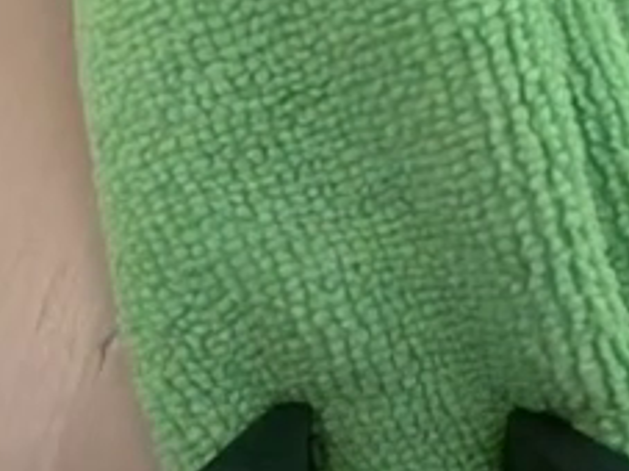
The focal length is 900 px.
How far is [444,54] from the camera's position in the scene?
106mm

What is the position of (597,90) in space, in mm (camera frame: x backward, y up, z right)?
(-115, 18, 35)

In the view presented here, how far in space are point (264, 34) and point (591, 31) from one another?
4.2cm

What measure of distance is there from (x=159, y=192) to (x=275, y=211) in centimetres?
1.4

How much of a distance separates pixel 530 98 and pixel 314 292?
33 mm

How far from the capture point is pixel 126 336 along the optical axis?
4.23 inches

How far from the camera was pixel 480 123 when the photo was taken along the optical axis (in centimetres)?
10.5

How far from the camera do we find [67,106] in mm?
115

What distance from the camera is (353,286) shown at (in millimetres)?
107

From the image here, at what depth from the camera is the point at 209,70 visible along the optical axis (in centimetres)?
11.1

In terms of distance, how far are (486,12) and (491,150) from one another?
16 mm

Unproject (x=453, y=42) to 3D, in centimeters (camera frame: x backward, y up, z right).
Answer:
(-10.6, 2.2, 1.6)

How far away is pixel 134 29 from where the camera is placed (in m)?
0.112

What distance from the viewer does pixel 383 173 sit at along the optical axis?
109 millimetres

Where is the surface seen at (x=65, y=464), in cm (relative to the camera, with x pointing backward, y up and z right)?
(-10.0, -2.6, -2.9)

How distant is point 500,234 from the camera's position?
104 millimetres
